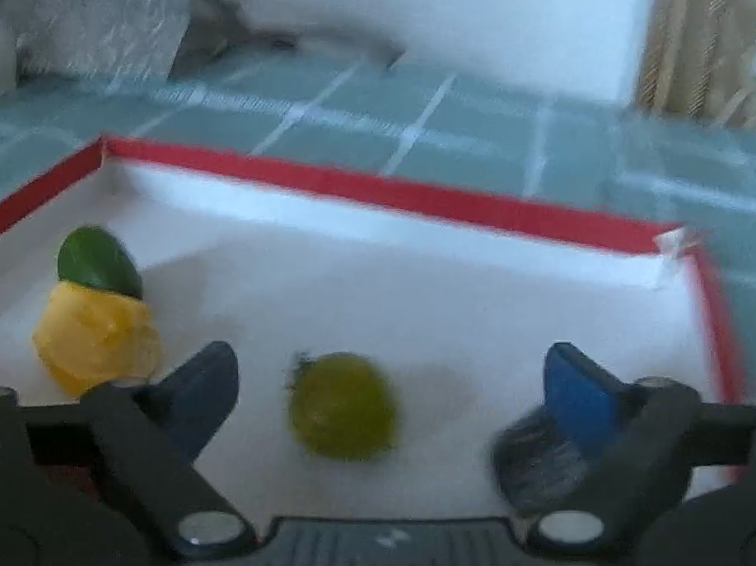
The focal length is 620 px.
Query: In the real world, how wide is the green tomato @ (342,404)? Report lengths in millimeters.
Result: 35
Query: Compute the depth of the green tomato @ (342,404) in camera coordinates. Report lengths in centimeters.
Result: 18.1
